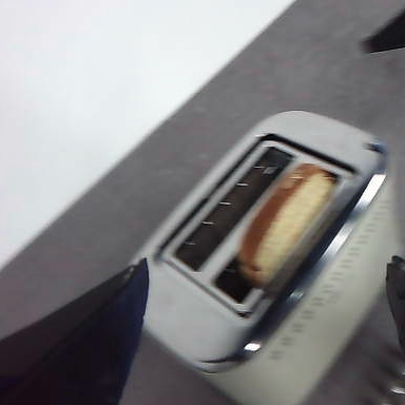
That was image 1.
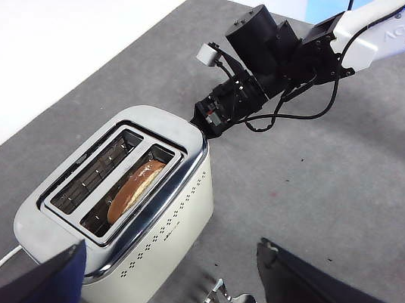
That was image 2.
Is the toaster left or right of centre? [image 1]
right
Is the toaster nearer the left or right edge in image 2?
left
